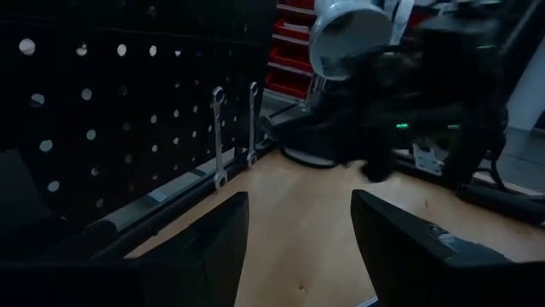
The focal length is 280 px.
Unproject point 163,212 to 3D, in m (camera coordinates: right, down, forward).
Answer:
(-0.125, 0.064, 0.308)

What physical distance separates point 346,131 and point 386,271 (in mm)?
197

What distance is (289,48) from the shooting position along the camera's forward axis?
3412 mm

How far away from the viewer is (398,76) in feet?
0.916

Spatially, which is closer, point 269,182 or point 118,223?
point 118,223

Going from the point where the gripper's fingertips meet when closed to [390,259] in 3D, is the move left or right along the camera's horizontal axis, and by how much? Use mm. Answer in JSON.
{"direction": "right", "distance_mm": 22}

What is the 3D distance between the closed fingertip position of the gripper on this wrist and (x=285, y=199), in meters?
0.306

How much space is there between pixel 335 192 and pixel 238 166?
0.169 m

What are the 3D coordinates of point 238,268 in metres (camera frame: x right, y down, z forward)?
(-0.012, 0.036, 0.089)

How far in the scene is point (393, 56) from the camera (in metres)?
0.276

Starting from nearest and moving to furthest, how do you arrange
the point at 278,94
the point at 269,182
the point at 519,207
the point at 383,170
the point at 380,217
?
1. the point at 380,217
2. the point at 383,170
3. the point at 269,182
4. the point at 519,207
5. the point at 278,94

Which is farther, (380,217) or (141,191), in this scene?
(141,191)

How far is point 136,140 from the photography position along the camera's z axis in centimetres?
25.9

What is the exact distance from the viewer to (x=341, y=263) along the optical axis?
0.314m

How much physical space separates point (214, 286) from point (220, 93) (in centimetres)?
31.2

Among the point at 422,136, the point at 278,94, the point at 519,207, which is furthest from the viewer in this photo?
the point at 278,94

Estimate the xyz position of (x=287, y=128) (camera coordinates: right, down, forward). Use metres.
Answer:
(0.016, -0.033, 0.334)

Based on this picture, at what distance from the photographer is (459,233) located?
16.72 inches

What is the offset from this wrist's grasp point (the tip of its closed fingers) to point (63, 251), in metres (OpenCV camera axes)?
(-0.108, 0.025, 0.017)

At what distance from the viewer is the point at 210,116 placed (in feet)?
1.166

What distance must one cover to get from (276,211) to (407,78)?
228 millimetres

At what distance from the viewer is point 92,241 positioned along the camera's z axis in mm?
138

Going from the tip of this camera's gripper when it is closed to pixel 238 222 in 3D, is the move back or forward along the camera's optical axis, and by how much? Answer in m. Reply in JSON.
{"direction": "back", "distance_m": 0.023}

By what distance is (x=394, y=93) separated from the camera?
0.285 meters

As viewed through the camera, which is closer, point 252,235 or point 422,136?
point 422,136

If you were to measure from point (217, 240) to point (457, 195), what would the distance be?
612 mm

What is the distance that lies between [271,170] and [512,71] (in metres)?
0.416
